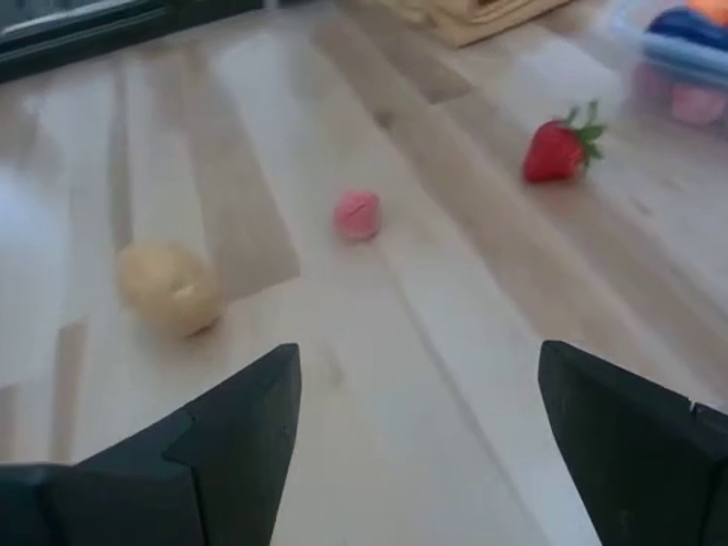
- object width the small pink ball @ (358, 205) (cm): 2.5
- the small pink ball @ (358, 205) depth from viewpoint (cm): 26.9
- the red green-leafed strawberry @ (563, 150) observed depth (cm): 27.4
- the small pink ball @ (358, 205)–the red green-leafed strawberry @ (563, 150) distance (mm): 118
